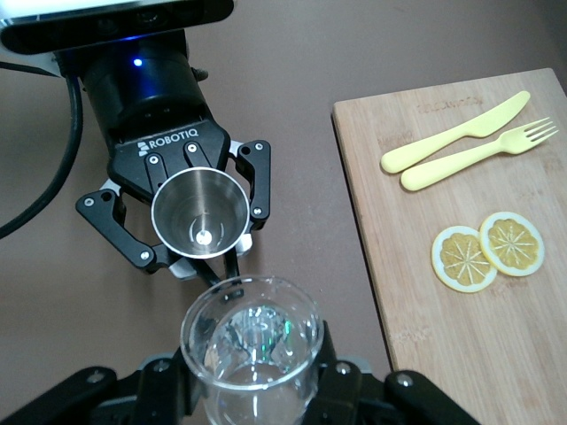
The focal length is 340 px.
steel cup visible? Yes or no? Yes.
